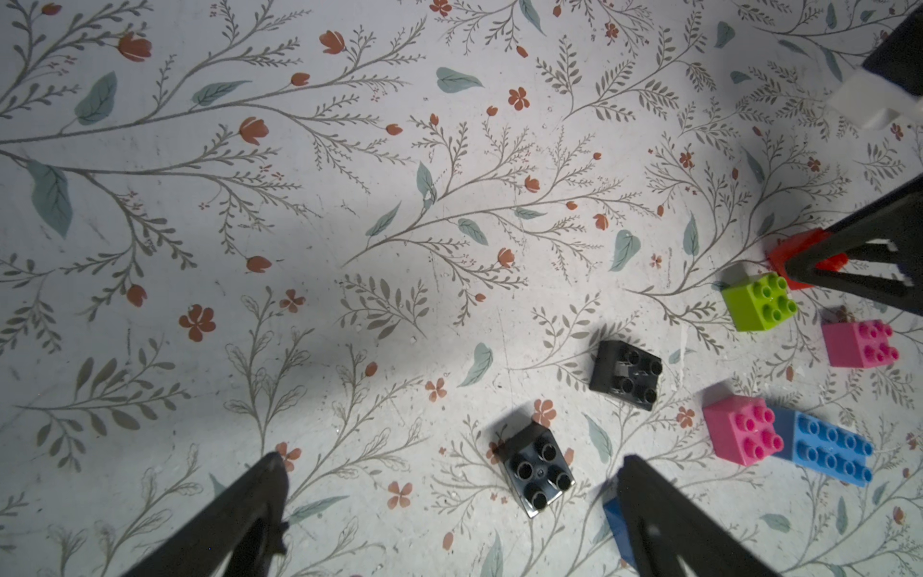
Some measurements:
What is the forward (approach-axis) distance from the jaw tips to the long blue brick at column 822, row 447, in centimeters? About 9 cm.
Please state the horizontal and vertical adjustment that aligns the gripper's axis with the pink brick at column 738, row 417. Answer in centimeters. To center the pink brick at column 738, row 417 on the tool axis, the gripper moves 18 cm right and 8 cm down.
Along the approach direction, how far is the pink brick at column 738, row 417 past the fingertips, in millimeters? Around 88 mm to go.
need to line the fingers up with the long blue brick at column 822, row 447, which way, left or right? Right for the long blue brick at column 822, row 447.
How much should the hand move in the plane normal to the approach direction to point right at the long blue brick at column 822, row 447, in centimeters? It's 25 cm right and 10 cm down in the gripper's frame.
